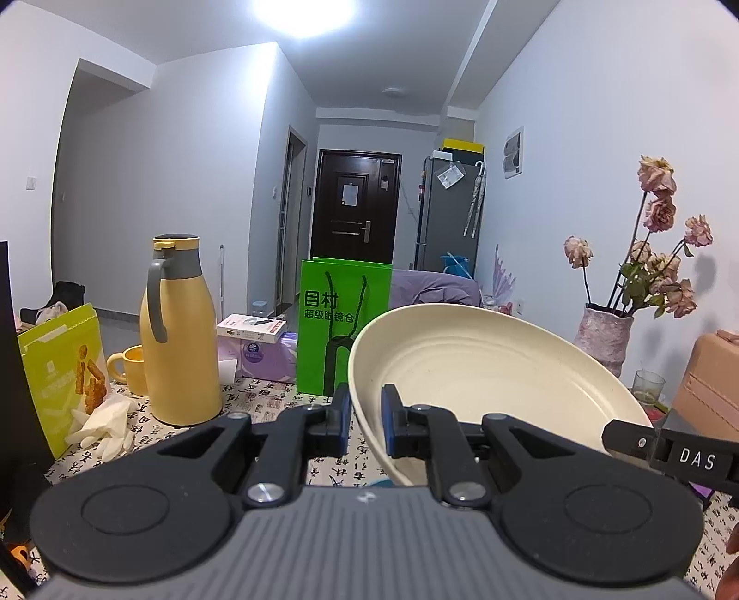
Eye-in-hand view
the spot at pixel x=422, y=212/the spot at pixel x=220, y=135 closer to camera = spot at pixel x=220, y=135
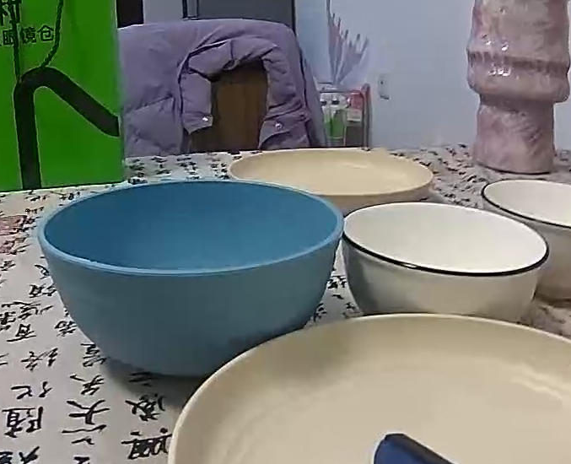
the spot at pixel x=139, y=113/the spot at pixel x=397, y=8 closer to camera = spot at pixel x=139, y=113
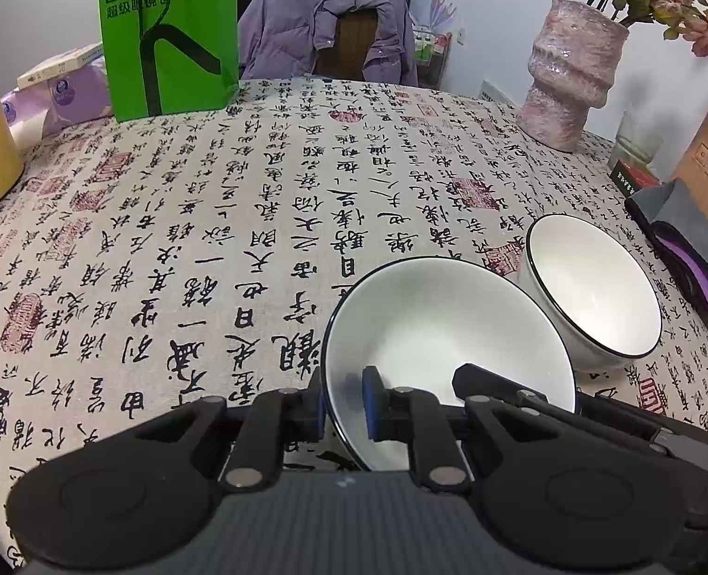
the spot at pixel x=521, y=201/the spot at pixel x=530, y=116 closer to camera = spot at pixel x=521, y=201
